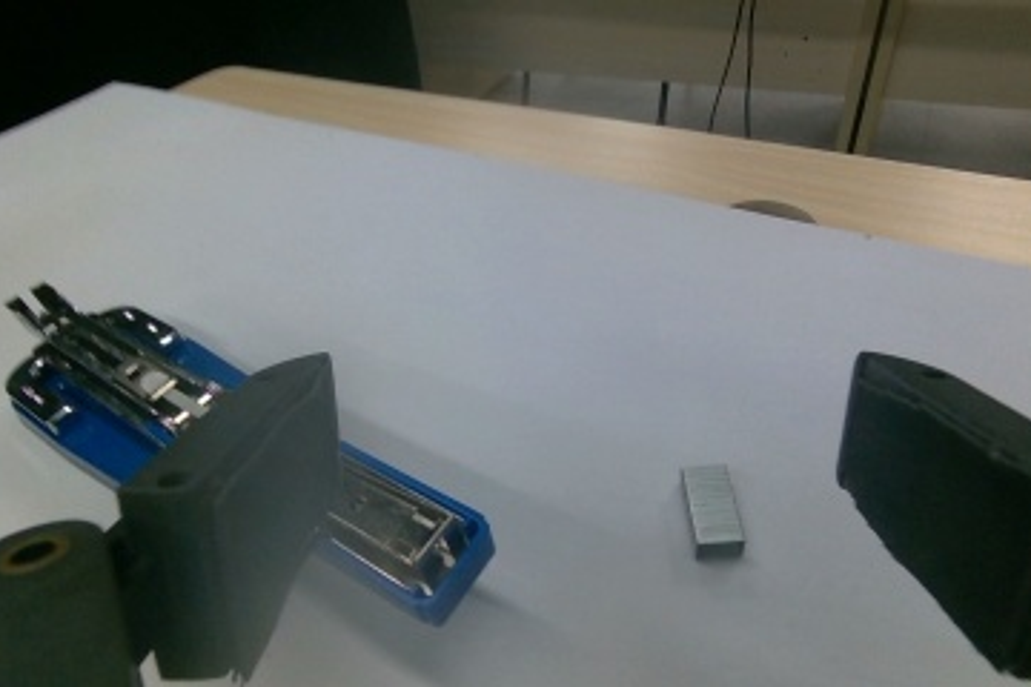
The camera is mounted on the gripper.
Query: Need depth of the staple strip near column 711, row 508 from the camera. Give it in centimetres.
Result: 16.8 centimetres.
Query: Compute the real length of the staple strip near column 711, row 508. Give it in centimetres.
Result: 2.5 centimetres.
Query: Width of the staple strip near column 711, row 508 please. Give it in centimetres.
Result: 1.4 centimetres.
